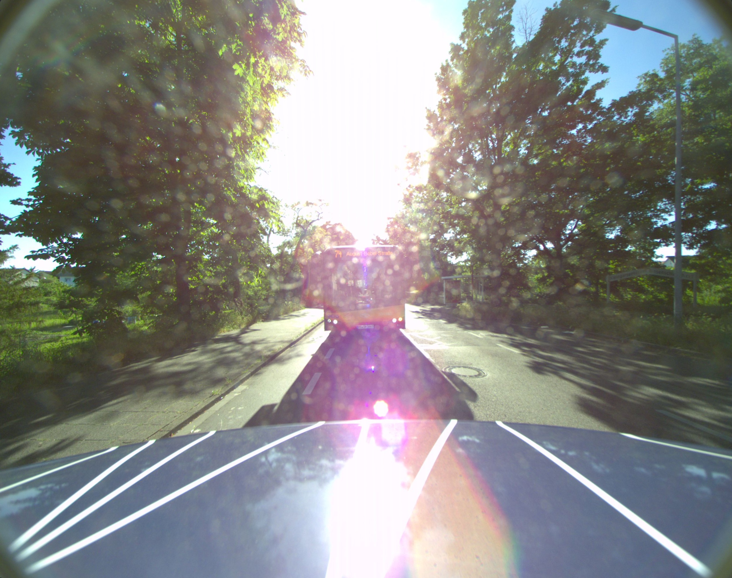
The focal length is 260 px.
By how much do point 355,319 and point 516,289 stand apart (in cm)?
2700

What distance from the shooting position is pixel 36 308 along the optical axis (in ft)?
27.3

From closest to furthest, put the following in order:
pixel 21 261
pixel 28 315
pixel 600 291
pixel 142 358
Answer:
pixel 142 358 → pixel 21 261 → pixel 28 315 → pixel 600 291

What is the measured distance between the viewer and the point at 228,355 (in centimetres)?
651

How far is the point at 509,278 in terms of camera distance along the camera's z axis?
104ft

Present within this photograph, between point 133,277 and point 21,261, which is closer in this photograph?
point 21,261

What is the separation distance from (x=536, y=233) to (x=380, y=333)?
55.2 ft

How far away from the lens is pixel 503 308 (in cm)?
1206

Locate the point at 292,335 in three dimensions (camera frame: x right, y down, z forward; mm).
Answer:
(-2667, 1572, 9162)

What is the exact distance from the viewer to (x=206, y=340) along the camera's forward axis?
799 centimetres

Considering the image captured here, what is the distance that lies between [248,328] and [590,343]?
1176 centimetres

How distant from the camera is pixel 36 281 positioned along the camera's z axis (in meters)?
9.39

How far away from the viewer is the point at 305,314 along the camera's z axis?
1648 centimetres

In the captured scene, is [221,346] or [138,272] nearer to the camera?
[221,346]

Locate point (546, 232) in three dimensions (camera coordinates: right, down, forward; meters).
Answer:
(13.21, -4.39, 18.99)

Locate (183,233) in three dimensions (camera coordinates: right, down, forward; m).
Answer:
(-6.42, -2.04, 8.96)

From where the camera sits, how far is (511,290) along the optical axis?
3068cm

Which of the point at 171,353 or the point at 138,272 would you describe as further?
the point at 138,272

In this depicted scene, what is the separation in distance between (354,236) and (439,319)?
124ft

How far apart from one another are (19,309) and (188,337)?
5.86 metres

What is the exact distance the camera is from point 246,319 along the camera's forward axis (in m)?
11.2

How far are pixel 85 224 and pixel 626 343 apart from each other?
14718 millimetres

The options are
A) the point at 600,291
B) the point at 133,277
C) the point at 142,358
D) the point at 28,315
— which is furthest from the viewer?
the point at 600,291
